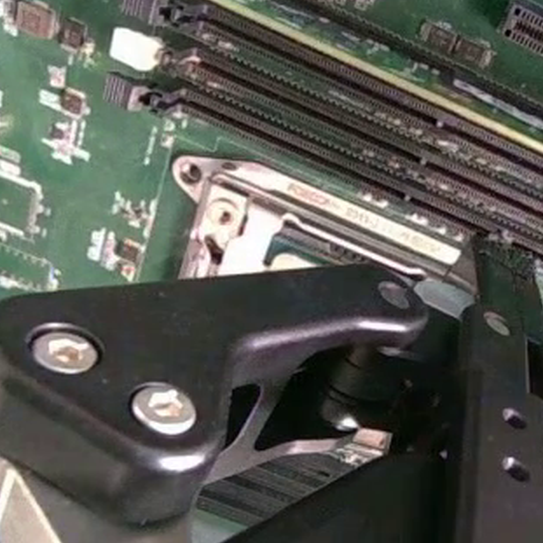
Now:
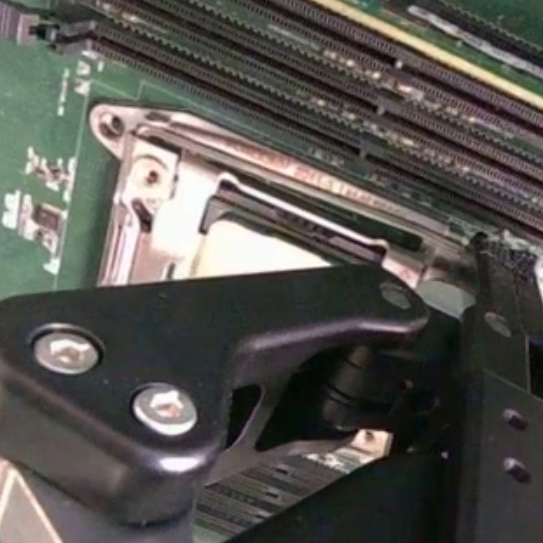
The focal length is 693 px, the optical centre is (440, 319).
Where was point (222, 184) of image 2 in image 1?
[285, 223]
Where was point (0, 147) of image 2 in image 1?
[92, 191]
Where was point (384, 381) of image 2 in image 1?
moved
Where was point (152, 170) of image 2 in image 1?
[226, 211]
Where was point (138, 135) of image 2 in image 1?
[213, 181]
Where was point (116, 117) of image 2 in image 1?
[194, 166]
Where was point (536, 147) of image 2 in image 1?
out of view
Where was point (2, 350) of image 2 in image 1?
on the gripper
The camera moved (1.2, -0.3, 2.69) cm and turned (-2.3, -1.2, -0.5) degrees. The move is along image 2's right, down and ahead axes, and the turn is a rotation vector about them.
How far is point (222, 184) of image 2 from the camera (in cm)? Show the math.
Match in image 1: (285, 223)
Lens distortion: small
Corrected for the turn = (285, 223) rotated by (2.3, 1.2, 0.5) degrees = (300, 194)
Parallax in x = 300 - 222 = 78 px
Pixels from centre = 300 - 440 = -140 px
Depth = (focal length * move right - pixels from centre * move ahead) / parallax = (693 * 1.2 - (-140) * 2.69) / 78 = (831.6 - (-376.6)) / 78 = 1208.2 / 78 = 15.5 cm
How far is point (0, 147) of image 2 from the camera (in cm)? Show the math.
Match in image 1: (92, 191)
Lens distortion: small
Corrected for the turn = (92, 191) rotated by (2.3, 1.2, 0.5) degrees = (108, 160)
Parallax in x = 108 - 0 = 108 px
Pixels from centre = 108 - 440 = -332 px
Depth = (focal length * move right - pixels from centre * move ahead) / parallax = (693 * 1.2 - (-332) * 2.69) / 108 = (831.6 - (-893.08)) / 108 = 1724.68 / 108 = 16.0 cm
